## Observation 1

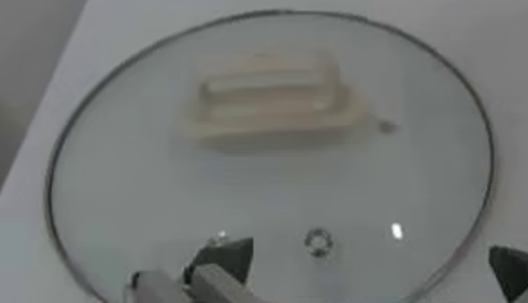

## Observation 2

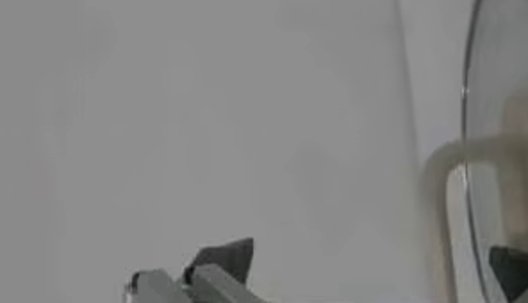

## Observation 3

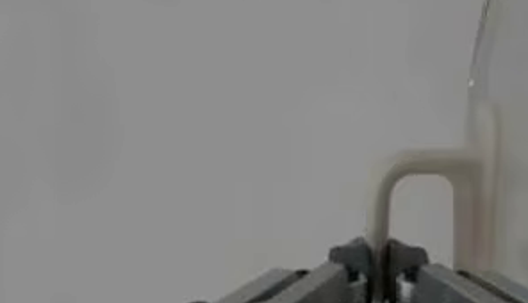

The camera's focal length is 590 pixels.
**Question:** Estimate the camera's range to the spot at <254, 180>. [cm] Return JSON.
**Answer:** {"estimate_cm": 49.6}

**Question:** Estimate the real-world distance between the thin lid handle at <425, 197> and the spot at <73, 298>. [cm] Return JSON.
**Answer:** {"estimate_cm": 31.4}

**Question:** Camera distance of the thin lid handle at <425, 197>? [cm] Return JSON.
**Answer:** {"estimate_cm": 47.5}

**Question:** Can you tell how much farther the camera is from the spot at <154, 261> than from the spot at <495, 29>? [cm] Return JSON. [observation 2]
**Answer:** {"estimate_cm": 22.2}

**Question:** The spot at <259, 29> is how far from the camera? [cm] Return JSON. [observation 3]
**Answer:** {"estimate_cm": 47.7}

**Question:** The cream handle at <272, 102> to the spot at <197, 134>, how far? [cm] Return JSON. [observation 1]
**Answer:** {"estimate_cm": 4.8}

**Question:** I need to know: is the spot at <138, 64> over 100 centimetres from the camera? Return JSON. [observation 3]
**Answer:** {"estimate": false}

